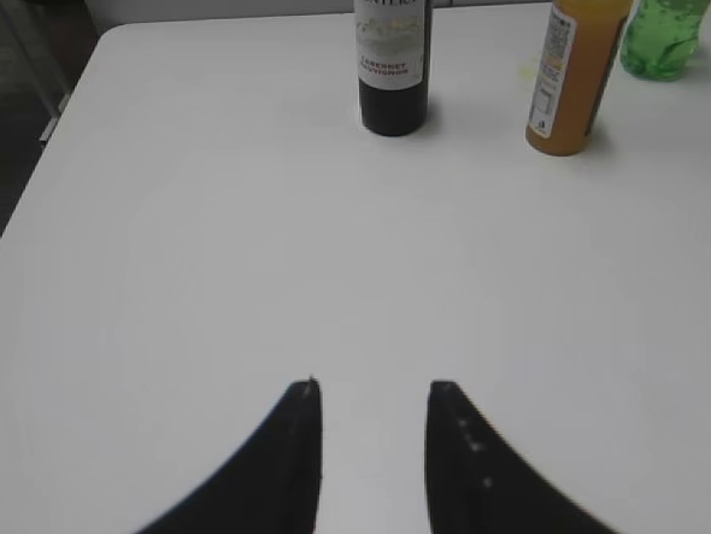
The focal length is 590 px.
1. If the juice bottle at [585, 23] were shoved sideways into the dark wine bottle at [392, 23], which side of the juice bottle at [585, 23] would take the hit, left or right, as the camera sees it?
Left
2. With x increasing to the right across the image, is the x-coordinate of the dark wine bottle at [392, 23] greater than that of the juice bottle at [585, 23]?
No
